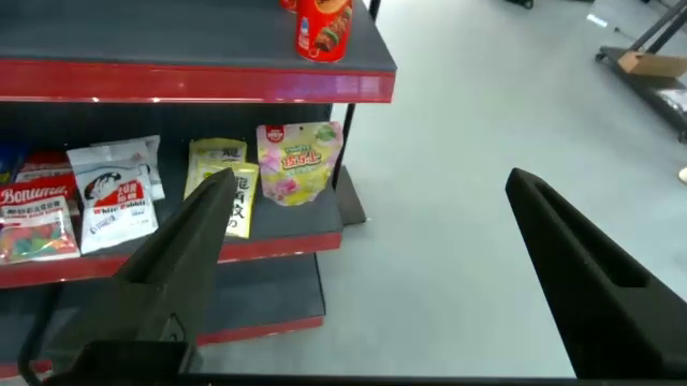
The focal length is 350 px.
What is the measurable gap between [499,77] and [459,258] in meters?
1.553

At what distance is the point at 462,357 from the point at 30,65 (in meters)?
1.408

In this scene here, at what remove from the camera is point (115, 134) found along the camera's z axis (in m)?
0.815

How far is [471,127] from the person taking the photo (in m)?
2.108

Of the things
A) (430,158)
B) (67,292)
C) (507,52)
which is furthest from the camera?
(507,52)

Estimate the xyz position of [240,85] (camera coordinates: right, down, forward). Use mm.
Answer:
(-120, -129, 421)

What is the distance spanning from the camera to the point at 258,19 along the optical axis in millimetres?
486

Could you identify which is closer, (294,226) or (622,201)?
(294,226)

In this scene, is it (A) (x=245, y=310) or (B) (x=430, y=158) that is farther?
(B) (x=430, y=158)

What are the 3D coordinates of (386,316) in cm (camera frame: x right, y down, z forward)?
(16.9, 46.2, 133.5)

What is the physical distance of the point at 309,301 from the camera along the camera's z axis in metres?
1.135

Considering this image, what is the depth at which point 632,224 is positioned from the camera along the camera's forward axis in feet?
6.342

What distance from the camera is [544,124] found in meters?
2.277

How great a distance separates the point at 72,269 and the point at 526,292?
5.164ft

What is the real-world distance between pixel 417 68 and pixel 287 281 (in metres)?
1.767

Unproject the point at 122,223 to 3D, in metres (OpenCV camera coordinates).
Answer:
(-0.432, 0.058, 0.699)

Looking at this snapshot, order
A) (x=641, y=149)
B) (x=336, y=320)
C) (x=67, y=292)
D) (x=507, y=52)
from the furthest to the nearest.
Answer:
(x=507, y=52) > (x=641, y=149) > (x=336, y=320) > (x=67, y=292)

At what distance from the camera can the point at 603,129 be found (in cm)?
238.0

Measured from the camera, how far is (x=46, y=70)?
0.362 meters

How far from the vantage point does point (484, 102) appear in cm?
227.3

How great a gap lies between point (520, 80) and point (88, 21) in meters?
2.669

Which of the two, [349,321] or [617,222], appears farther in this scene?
[617,222]

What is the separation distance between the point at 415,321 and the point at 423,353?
0.377 ft
